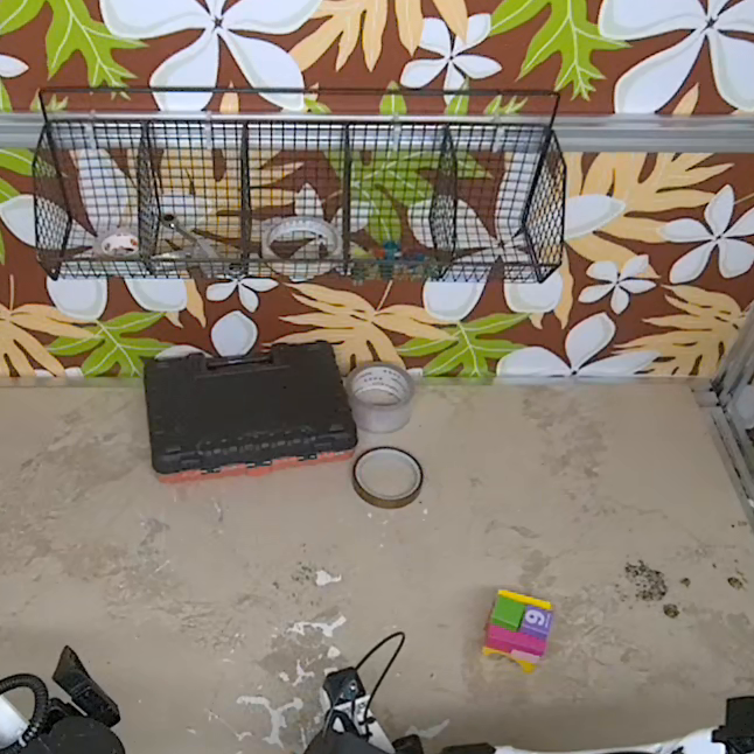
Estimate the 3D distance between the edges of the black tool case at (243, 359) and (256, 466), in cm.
18.6
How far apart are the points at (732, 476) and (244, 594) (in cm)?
67.9
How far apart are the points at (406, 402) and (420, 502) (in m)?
0.151
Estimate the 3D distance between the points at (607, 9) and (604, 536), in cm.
59.2
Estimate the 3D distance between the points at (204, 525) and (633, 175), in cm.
66.2
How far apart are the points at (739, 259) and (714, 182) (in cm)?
13.7
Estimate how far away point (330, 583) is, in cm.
102.4
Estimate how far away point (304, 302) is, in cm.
116.0
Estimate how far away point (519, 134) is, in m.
0.933
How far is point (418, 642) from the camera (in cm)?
97.5
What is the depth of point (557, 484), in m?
1.120
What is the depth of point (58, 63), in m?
0.906
